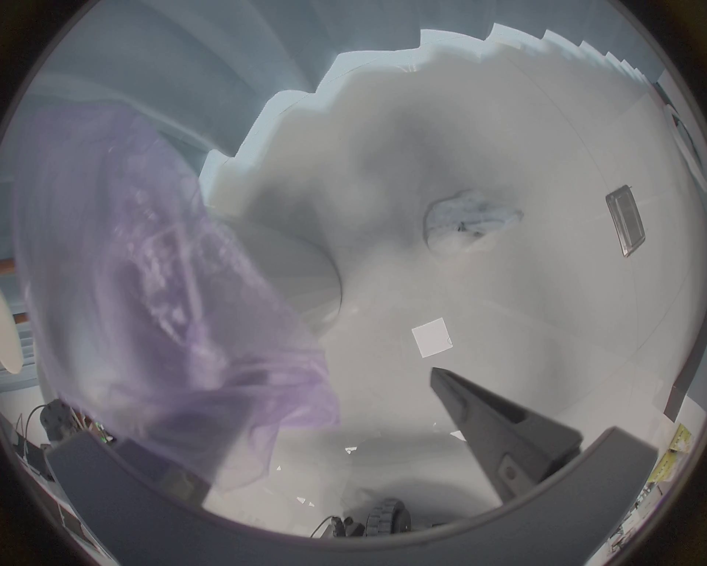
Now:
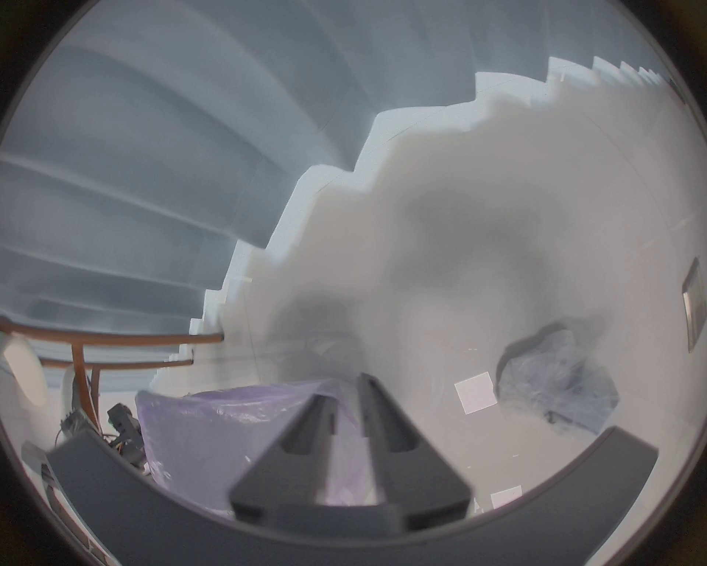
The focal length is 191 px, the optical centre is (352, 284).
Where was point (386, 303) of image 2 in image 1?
[336, 181]
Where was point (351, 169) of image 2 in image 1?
[313, 92]
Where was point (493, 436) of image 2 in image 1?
[429, 278]
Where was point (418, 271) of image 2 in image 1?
[361, 156]
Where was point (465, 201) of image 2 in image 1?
[397, 111]
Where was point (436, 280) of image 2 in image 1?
[374, 161]
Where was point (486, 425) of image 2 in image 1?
[421, 268]
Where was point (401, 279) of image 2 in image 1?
[348, 163]
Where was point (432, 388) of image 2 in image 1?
[373, 239]
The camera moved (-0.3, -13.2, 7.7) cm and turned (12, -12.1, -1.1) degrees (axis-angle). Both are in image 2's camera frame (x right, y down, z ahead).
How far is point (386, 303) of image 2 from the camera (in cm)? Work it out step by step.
Match in image 1: (336, 181)
Lens distortion: too large to triangulate
Depth by eye: about 24.8 cm
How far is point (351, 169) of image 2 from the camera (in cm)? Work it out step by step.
Match in image 1: (313, 92)
Lens distortion: too large to triangulate
Depth by eye: about 25.9 cm
